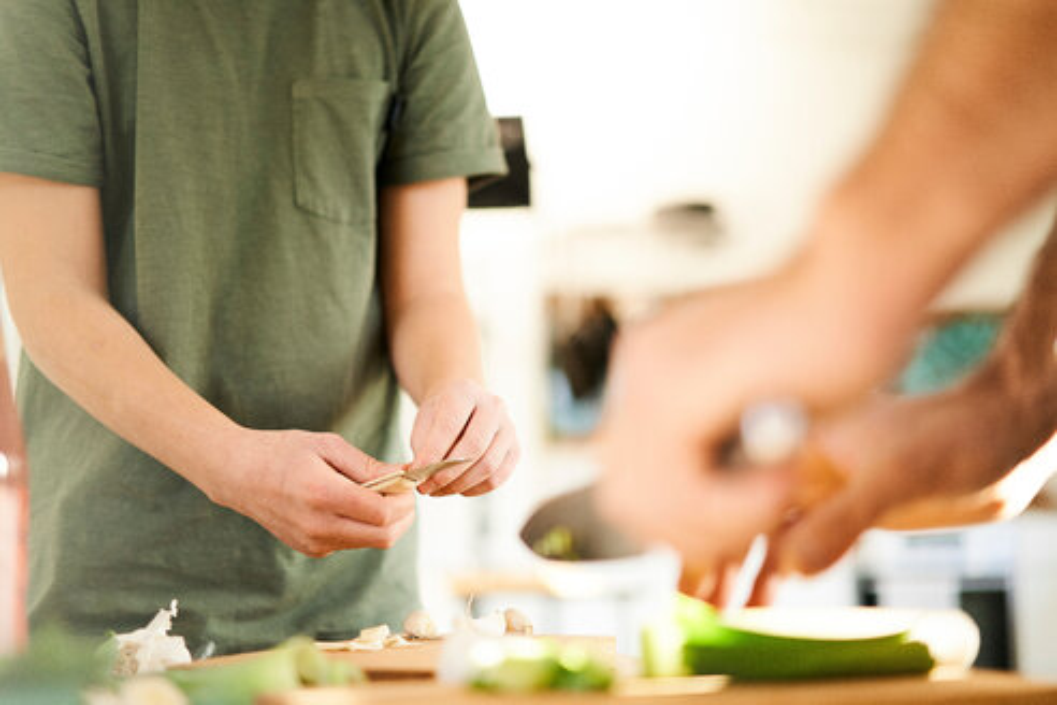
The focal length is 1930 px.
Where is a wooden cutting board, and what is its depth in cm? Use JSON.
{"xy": [420, 658], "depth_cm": 156.8}
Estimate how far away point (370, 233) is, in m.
1.934
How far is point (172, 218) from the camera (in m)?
1.824
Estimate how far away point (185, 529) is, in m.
1.841
